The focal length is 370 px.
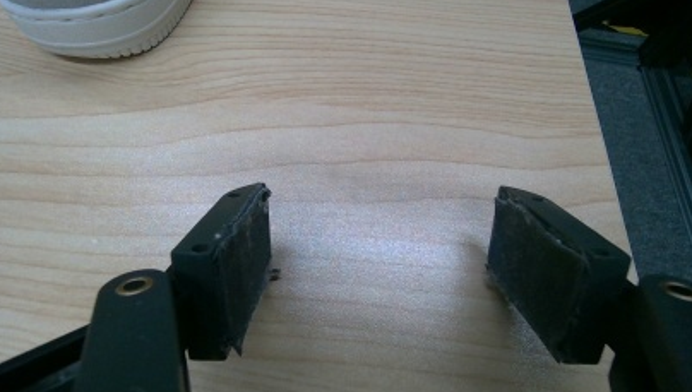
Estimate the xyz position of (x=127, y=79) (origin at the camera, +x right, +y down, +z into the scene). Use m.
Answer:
(-0.082, -0.044, 0.141)

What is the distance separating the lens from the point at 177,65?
0.476 ft

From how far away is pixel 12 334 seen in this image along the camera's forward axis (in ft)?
0.319

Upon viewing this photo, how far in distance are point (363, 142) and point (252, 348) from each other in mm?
72

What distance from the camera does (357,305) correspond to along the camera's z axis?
101mm

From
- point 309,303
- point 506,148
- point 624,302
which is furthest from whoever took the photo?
point 506,148

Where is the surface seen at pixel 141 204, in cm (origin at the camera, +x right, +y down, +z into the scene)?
(-6.3, 0.3, 11.6)

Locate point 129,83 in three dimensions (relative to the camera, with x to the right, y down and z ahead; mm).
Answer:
(-81, -43, 141)

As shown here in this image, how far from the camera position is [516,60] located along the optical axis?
14.7 cm

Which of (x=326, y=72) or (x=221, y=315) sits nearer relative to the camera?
(x=221, y=315)

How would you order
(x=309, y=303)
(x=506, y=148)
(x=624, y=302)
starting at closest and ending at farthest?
(x=624, y=302), (x=309, y=303), (x=506, y=148)

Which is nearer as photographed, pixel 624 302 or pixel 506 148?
pixel 624 302

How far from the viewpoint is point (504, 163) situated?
0.124 metres

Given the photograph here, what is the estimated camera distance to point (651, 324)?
0.175ft

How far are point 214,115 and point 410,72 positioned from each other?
0.075 metres

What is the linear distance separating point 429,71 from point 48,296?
0.469 feet

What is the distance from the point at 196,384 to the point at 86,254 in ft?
0.167

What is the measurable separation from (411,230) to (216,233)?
0.062 m

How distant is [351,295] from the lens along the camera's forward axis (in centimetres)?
10.3

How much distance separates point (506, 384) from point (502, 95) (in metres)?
0.099

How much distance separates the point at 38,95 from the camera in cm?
13.7

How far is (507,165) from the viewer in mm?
123

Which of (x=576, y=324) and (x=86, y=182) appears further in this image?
(x=86, y=182)
